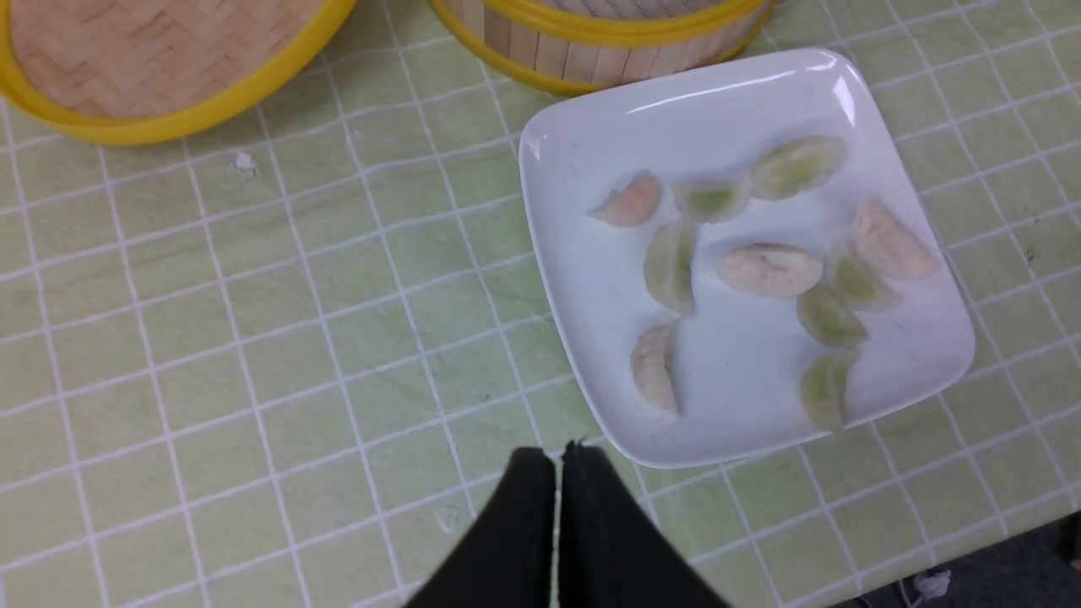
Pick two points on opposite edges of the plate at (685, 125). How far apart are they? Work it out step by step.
Real size ≈ 23.7 cm
Edge pixels: (692, 71), (787, 445)
Apparent size = √((787 - 692)² + (445 - 71)²) = 386 px
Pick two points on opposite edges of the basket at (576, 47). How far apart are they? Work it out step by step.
Real size ≈ 17.6 cm
Edge pixels: (468, 47), (742, 47)
Apparent size = 742 - 468 = 274 px
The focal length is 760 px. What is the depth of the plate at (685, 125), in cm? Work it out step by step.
Depth = focal length × real size / apparent size = 760 × 23.7 / 386 = 46.7 cm
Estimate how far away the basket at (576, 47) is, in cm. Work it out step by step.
Depth = focal length × real size / apparent size = 760 × 17.6 / 274 = 48.8 cm
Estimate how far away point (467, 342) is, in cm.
44.6
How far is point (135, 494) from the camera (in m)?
0.41
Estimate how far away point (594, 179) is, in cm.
47.2
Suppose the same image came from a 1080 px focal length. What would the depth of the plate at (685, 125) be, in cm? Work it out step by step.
Depth = focal length × real size / apparent size = 1080 × 23.7 / 386 = 66.3 cm
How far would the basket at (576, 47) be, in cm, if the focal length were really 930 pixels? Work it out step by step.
Depth = focal length × real size / apparent size = 930 × 17.6 / 274 = 59.7 cm
